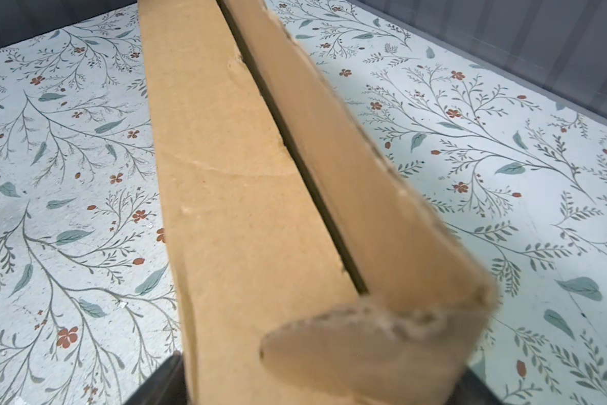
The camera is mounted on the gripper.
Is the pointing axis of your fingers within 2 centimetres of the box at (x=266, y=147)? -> No.
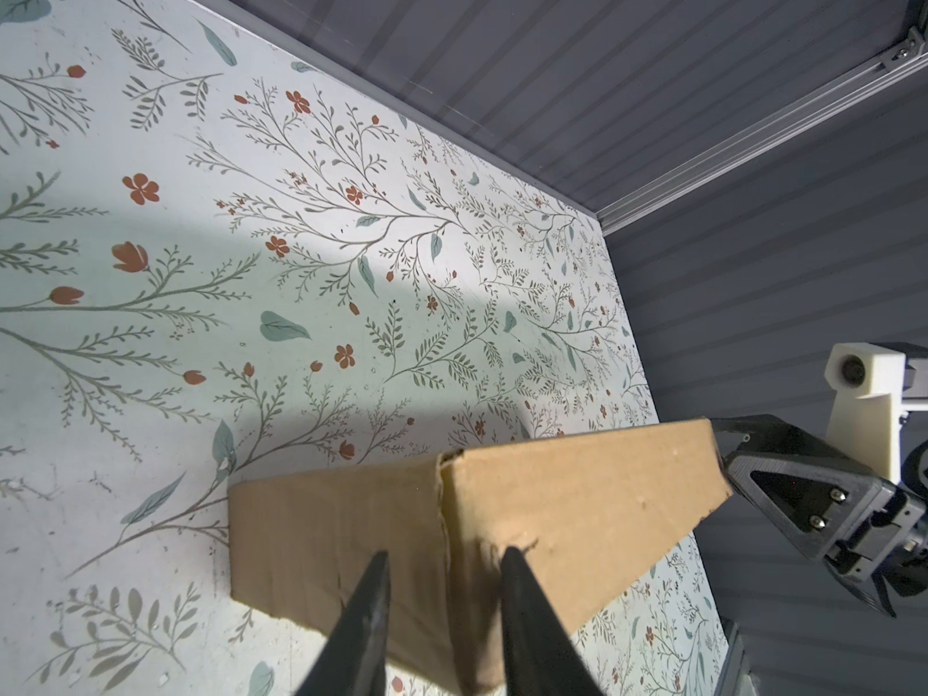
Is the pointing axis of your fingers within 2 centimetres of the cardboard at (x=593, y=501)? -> No.
